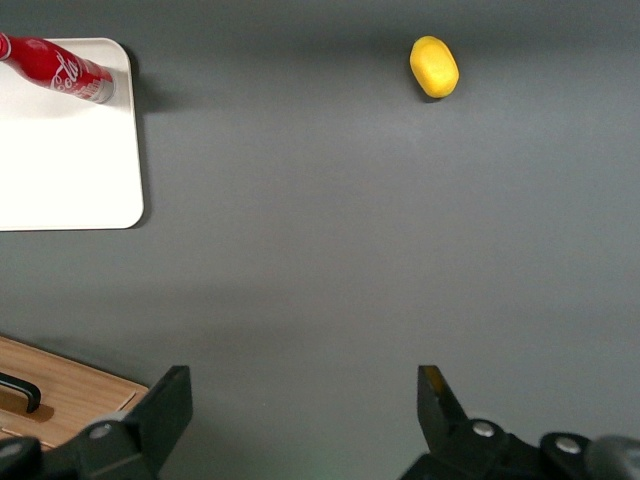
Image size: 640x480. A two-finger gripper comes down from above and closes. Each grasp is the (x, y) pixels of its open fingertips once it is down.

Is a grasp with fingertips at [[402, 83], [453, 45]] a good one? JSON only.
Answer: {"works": true}

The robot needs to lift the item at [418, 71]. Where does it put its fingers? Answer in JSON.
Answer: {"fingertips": [[406, 89], [457, 52]]}

